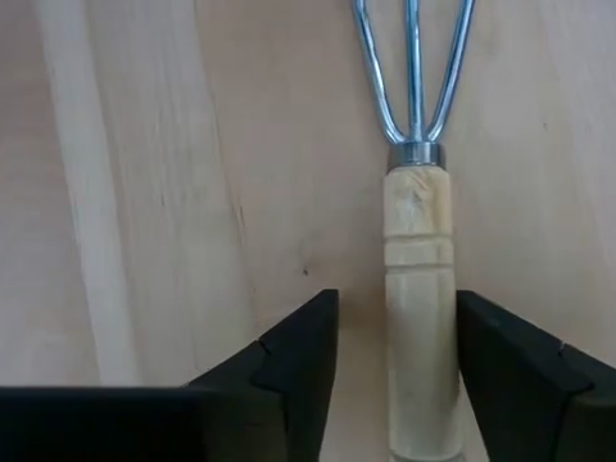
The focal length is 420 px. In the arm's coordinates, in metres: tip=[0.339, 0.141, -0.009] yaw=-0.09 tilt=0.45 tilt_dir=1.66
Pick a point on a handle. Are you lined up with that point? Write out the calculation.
Handle: at (422, 363)
Going straight down, the gripper lands at: (395, 307)
Gap right in the picture ≈ 0.006 m
Gap up in the picture ≈ -0.011 m
Picture right, in the arm's axes = (cos(yaw), sin(yaw)) = (cos(-0.09), sin(-0.09)) = (0.996, -0.090)
Picture up, in the arm's axes = (-sin(yaw), cos(yaw)) = (0.090, 0.996)
Move = gap right × picture right + gap up × picture up = 0.006 × (0.996, -0.090) + (-0.011) × (0.090, 0.996) = (0.005, -0.011) m
Target = tip + move = (0.339, 0.141) + (0.005, -0.011) = (0.344, 0.130) m
Distance to move = √(0.005² + (-0.011)²) = 0.012 m
Lined up (within 0.02 m)? 0.012 < 0.02, so yes
